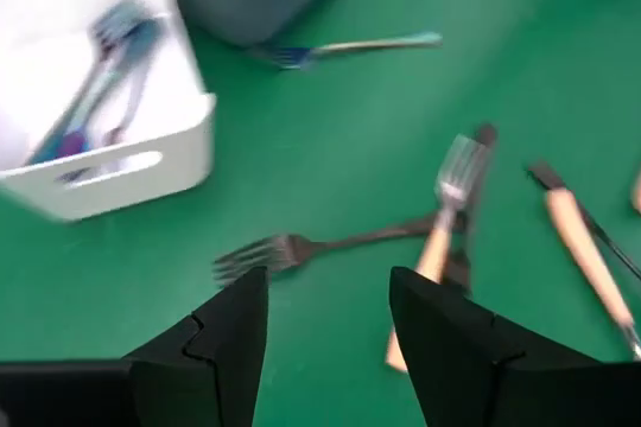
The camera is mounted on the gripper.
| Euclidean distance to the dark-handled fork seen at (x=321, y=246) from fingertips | 177 mm |
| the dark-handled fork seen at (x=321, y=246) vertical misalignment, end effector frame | 63 mm down |
